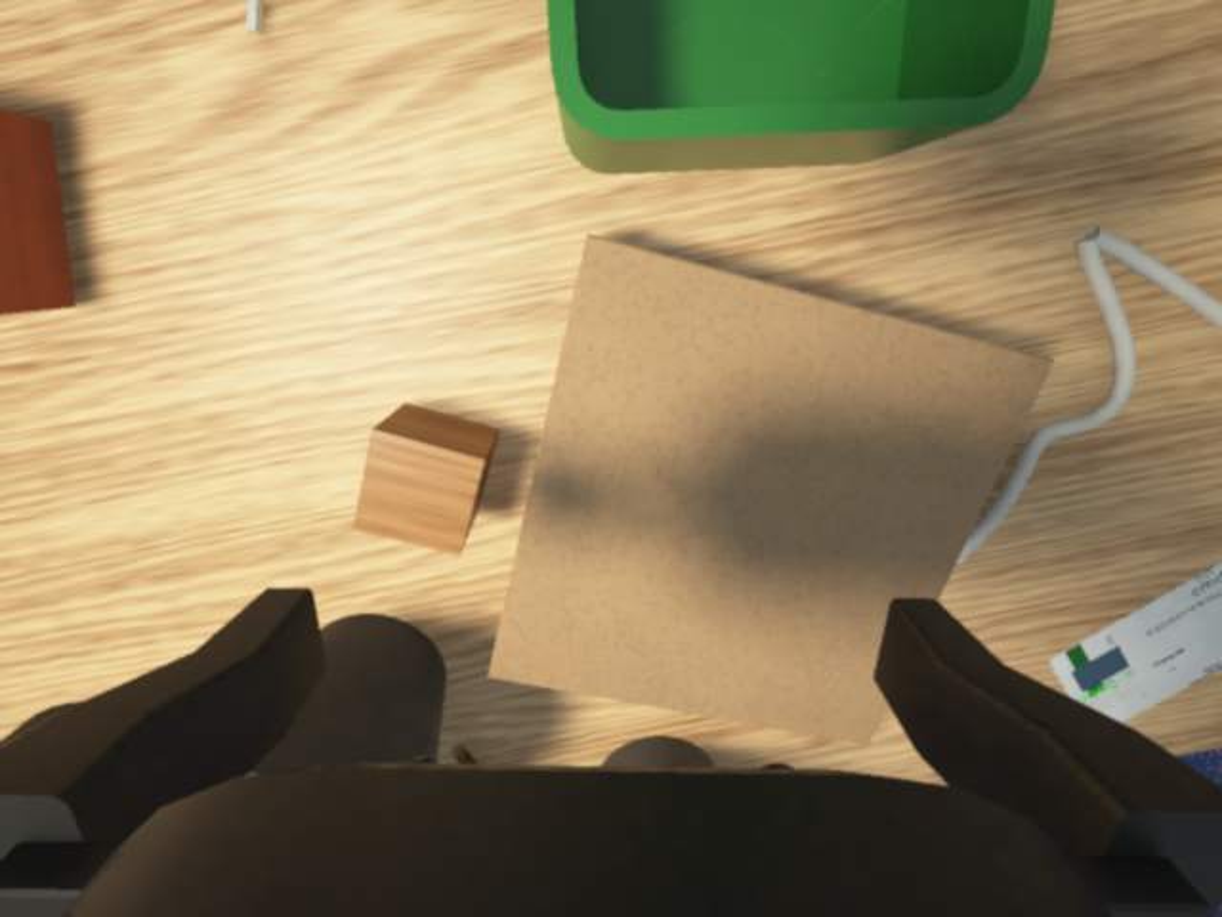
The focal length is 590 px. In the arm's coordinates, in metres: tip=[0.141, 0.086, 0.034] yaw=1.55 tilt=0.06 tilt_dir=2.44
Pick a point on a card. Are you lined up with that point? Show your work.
Card: at (1148, 650)
Spot straight below the gripper: (595, 478)
Offset right in the picture ≈ 0.246 m
Offset up in the picture ≈ -0.091 m
Picture right, in the arm's axes = (cos(yaw), sin(yaw)) = (cos(1.55), sin(1.55)) = (0.021, 1.000)
Picture up, in the arm's axes = (-sin(yaw), cos(yaw)) = (-1.000, 0.021)
Move = offset right × picture right + offset up × picture up = 0.246 × (0.021, 1.000) + (-0.091) × (-1.000, 0.021) = (0.096, 0.244) m
Target = tip + move = (0.141, 0.086) + (0.096, 0.244) = (0.237, 0.330) m
Distance to move = √(0.096² + 0.244²) = 0.262 m
Lined up (within 0.02 m)? 0.262 ≥ 0.02, so no
